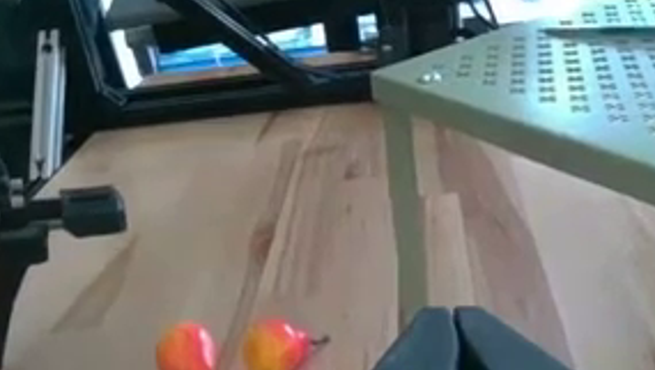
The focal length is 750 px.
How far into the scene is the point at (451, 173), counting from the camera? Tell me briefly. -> The camera is separated from the point at (451, 173) by 57.6 centimeters.
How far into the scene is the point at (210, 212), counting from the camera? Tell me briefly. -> The camera is separated from the point at (210, 212) by 58.1 centimeters.
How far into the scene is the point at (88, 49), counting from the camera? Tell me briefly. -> The camera is separated from the point at (88, 49) by 77.0 centimeters.
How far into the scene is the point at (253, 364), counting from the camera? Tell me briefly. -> The camera is separated from the point at (253, 364) by 38.4 centimeters.
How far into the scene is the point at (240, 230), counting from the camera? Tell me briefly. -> The camera is separated from the point at (240, 230) by 54.9 centimeters.
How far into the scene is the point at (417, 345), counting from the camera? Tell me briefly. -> The camera is separated from the point at (417, 345) by 8.8 centimeters.
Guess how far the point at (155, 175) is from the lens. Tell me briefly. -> The range from the camera to the point at (155, 175) is 66.5 centimeters.
